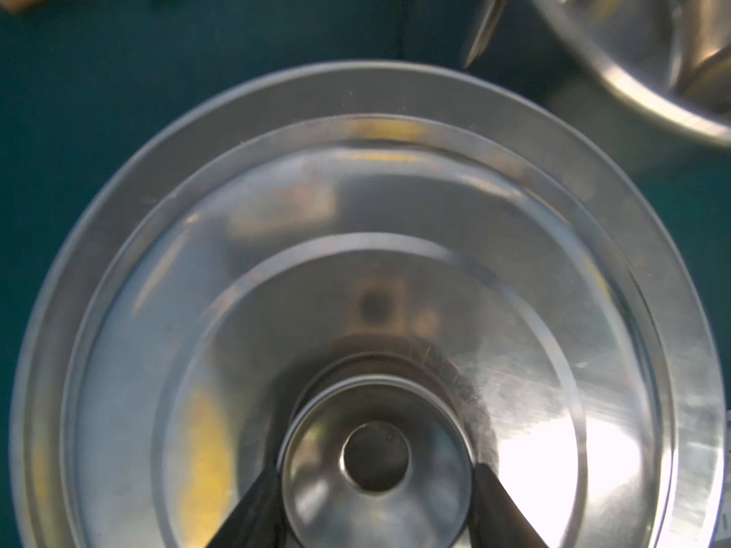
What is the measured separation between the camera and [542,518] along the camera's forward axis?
0.351 ft

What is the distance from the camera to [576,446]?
4.49 inches

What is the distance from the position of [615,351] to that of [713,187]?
30.7 cm

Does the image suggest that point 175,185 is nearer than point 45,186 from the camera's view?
Yes

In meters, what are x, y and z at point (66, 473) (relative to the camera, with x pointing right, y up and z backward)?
(-0.112, -0.070, -0.119)

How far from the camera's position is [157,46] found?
10.93 inches

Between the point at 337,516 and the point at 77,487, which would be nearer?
the point at 337,516

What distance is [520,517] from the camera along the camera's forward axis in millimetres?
66

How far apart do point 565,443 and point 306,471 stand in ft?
0.324

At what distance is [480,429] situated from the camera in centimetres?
11.2

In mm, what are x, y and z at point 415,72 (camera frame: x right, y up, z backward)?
(19, 68, -112)

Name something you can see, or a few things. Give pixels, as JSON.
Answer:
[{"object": "steel lid", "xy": [375, 190]}]

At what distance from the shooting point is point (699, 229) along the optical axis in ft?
0.928

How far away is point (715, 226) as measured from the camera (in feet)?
0.927

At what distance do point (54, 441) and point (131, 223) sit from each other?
0.266ft

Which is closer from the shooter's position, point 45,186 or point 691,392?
point 691,392

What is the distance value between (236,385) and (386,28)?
0.976 ft

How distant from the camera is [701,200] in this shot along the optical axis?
0.281 m
